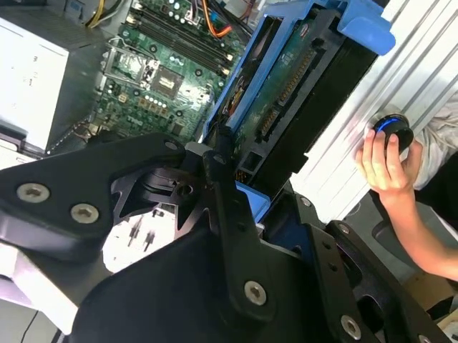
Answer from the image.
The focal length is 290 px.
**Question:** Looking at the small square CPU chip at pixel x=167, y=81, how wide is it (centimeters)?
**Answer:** I'd estimate 4.0 centimeters.

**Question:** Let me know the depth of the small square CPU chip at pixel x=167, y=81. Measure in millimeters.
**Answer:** 445 millimeters from the camera.

